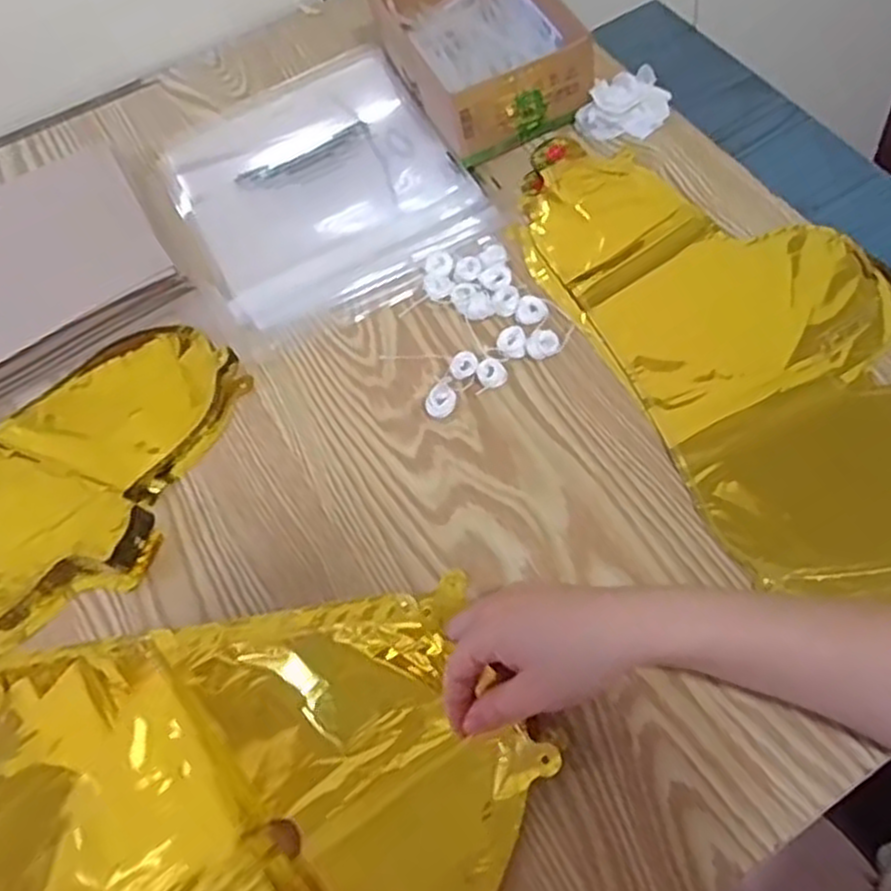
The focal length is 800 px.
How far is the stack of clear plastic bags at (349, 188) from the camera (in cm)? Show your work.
Edges: (207, 254), (435, 131)
Actual size ~ 20.4 cm
Size in the image = sqrt((435 - 207)**2 + (254 - 131)**2) = 259 px
Distance = focal length * actual size / size in the image = 800 * 20.4 / 259 = 63.0 cm
